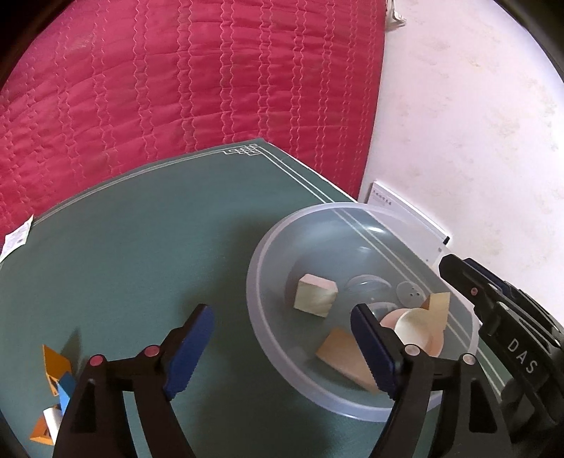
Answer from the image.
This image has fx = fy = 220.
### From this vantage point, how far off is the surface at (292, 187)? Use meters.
0.33 m

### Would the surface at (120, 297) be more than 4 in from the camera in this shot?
Yes

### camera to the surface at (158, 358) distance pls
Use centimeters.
7 cm

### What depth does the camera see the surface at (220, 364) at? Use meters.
0.14 m

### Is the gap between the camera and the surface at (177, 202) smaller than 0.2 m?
No

